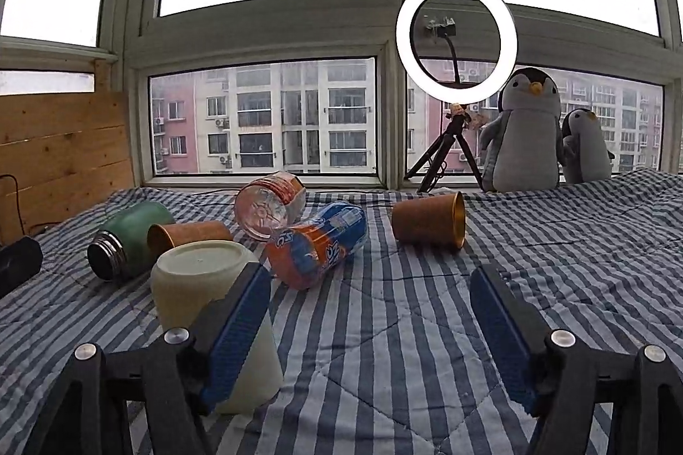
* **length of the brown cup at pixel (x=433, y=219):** 0.10 metres
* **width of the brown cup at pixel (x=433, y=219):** 0.06 metres
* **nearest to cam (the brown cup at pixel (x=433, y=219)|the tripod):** the brown cup
